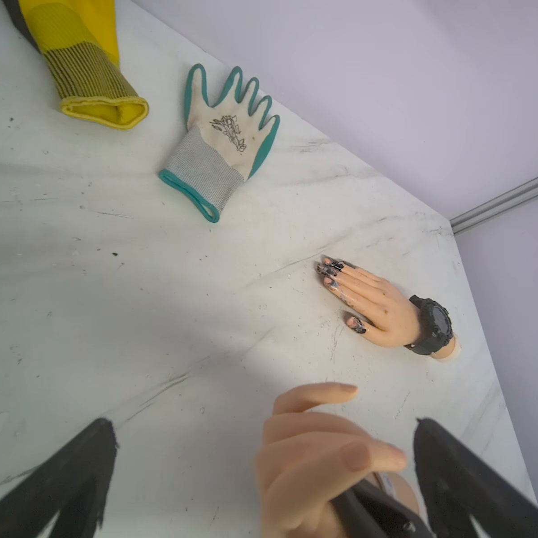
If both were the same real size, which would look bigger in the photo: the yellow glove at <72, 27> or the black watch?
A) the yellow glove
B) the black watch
A

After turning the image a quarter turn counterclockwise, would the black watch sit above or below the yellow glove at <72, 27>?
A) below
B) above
B

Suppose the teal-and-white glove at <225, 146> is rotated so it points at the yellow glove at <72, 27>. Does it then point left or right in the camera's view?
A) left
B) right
A

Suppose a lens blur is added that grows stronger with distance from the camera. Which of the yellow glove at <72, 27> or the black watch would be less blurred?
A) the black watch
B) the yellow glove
B

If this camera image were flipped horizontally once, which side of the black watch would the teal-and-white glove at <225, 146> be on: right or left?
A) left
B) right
B

